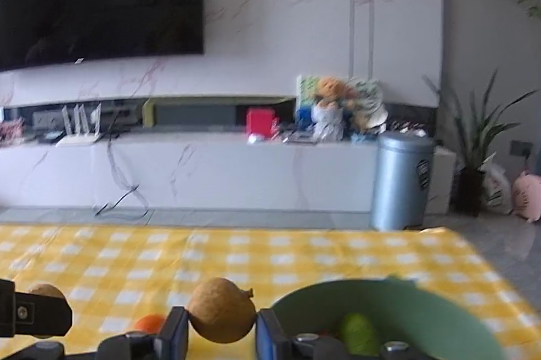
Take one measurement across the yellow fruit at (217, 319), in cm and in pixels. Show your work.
Actual size ≈ 2.1 cm
Edges: (209, 339), (233, 283)
Size in pixels = √((233 − 209)² + (339 − 283)²) = 61 px
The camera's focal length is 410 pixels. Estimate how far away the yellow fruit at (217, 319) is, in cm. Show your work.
Depth = focal length × actual size / size in pixels = 410 × 2.1 / 61 = 14.1 cm
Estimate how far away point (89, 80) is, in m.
1.95
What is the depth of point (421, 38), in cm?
176.9
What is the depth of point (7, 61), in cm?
183.0
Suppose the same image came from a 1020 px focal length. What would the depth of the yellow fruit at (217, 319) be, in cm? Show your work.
Depth = focal length × actual size / size in pixels = 1020 × 2.1 / 61 = 35.1 cm
